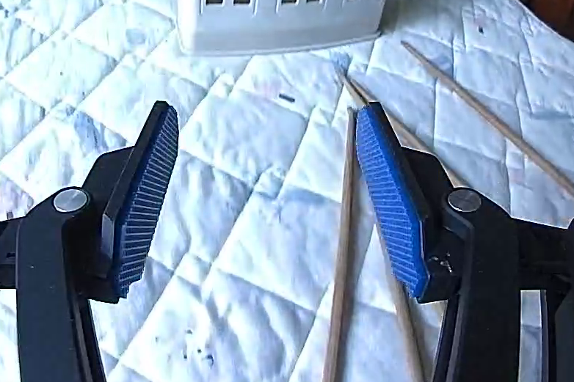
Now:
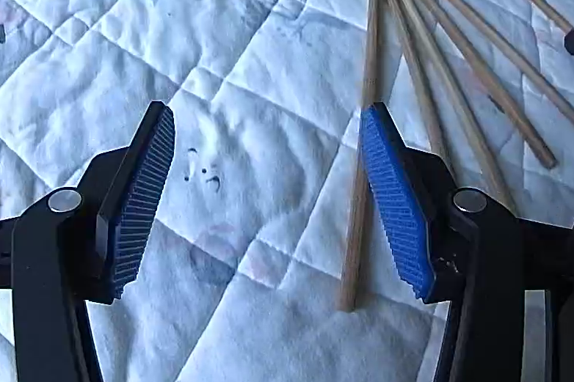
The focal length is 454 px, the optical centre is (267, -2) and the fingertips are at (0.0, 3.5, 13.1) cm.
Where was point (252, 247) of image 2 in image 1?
out of view
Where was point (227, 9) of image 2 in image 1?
[213, 194]
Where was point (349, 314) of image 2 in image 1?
out of view
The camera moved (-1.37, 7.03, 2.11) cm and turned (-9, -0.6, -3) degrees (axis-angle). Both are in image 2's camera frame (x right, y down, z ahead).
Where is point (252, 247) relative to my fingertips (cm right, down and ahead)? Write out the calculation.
In image 1: out of view, so can't triangulate
Depth by eye ≈ 15.3 cm
Right of the camera ≈ -0.6 cm
Down from the camera ≈ 9.4 cm
From the fingertips = (right, down, depth) - fingertips = (-0.6, 9.4, 15.3) - (0.0, 3.5, 13.1) = (-0.6, 5.9, 2.2) cm
Between the fingers? no
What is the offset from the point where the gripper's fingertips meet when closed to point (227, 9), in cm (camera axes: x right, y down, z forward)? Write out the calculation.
In image 1: (213, 194)
Lens distortion: too large to triangulate
Depth by eye ≈ 25.5 cm
Right of the camera = (x - centre x) * depth / focal length = (227 - 267) * 25.5 / 454 = -2.2 cm
Down from the camera = (y - centre y) * depth / focal length = (9 - (-2)) * 25.5 / 454 = 0.6 cm
From the fingertips = (right, down, depth) - fingertips = (-2.2, 0.6, 25.5) - (0.0, 3.5, 13.1) = (-2.2, -2.9, 12.4) cm
Between the fingers? no
